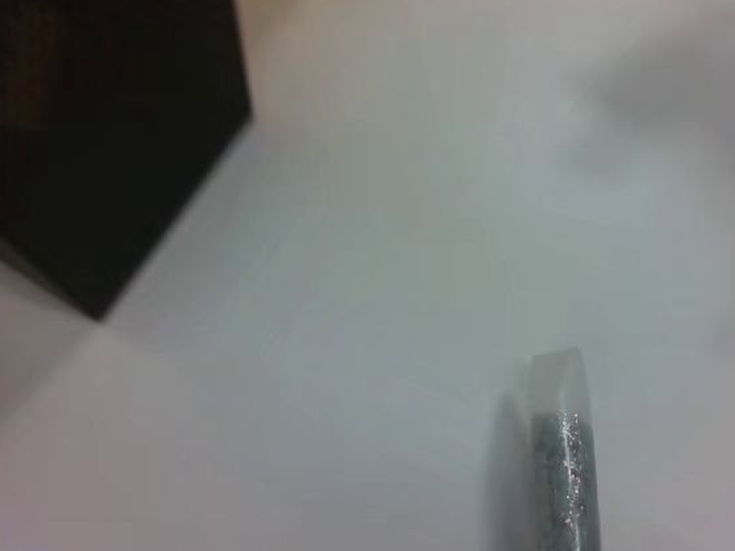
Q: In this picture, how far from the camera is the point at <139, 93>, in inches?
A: It's 6.1 in away.
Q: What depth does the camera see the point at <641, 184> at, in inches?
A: 9.0 in, roughly.
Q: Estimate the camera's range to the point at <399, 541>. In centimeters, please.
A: 19.7 cm.
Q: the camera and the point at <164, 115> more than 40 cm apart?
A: no
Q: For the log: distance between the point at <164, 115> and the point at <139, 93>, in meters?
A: Straight line: 0.015 m.
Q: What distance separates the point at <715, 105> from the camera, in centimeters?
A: The camera is 23.8 cm from the point at <715, 105>.
